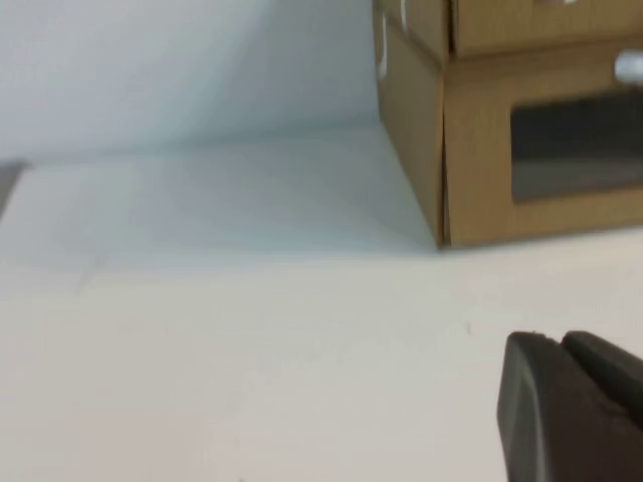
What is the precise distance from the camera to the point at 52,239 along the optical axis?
0.54m

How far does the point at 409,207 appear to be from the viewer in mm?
526

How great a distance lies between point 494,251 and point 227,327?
0.20m

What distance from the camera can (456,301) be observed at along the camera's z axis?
0.41 m

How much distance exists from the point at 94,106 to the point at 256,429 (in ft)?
1.58

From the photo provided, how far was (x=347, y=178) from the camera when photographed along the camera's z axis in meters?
0.59

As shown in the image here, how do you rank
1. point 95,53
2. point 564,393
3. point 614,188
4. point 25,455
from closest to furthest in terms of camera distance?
point 564,393 < point 25,455 < point 614,188 < point 95,53

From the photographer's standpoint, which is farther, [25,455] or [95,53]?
[95,53]

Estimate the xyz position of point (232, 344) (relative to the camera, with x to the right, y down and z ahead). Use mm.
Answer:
(-53, 62, 391)

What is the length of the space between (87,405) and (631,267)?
36.1 cm

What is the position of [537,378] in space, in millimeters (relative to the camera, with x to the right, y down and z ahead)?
(35, 20, 96)

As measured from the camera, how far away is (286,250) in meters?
0.48

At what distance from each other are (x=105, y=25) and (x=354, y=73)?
26.7 cm

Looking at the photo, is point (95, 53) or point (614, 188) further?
point (95, 53)

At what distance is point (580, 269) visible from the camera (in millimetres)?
422

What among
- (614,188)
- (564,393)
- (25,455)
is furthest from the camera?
(614,188)

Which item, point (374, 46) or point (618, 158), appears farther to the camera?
point (374, 46)

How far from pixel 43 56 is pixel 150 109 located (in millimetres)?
119

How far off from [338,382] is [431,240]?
0.17 meters

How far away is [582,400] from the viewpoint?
8.9cm

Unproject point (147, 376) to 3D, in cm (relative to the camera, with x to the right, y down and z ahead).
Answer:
(-10.2, 7.8, 37.4)

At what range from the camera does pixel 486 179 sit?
42.9 centimetres

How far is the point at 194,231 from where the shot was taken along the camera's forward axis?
530 millimetres
